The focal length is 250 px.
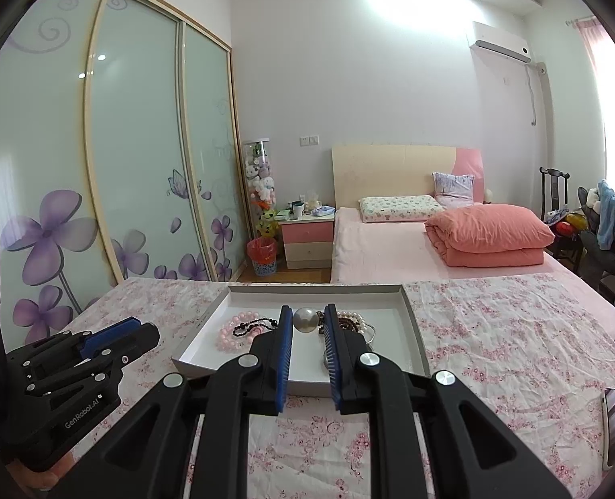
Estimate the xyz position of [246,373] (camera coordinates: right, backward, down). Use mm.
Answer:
(-19, -67, 38)

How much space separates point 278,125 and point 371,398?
2.37 metres

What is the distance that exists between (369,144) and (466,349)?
2.11 meters

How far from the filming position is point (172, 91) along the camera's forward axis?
1.19 m

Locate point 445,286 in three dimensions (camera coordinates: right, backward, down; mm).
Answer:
(272, -430, 72)

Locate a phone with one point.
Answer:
(614,423)

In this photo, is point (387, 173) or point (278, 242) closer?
point (387, 173)

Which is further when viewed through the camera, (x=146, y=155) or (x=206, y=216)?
(x=206, y=216)

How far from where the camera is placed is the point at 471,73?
61.85 inches

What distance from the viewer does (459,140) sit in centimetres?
187.8

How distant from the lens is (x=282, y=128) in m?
2.10

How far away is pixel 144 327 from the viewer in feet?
0.46

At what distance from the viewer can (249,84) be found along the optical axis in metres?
1.96

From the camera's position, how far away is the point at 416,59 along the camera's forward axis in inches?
64.81

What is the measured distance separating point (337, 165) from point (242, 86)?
4.041ft

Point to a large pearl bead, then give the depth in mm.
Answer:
[306, 320], 119 mm

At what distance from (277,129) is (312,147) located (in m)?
0.38

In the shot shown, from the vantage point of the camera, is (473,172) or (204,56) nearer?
(204,56)

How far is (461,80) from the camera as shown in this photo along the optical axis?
1.63m

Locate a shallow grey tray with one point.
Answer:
(414, 323)
